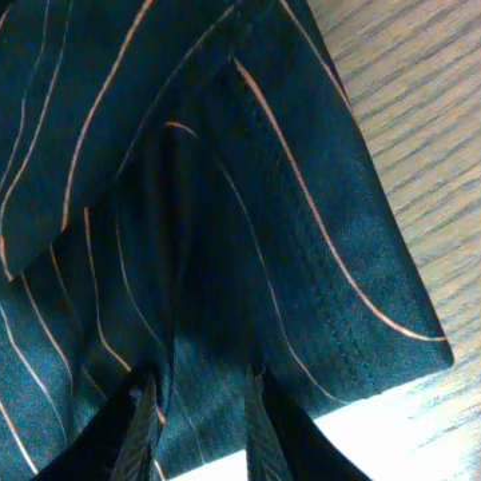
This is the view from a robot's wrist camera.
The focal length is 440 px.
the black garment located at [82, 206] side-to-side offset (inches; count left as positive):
+1
